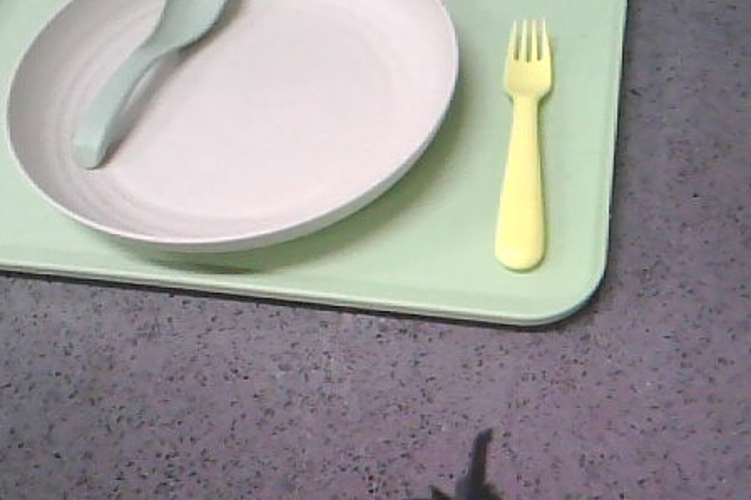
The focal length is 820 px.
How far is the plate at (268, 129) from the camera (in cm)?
40.6
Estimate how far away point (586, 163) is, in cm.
40.1
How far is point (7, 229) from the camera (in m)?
0.403
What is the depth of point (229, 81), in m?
0.445
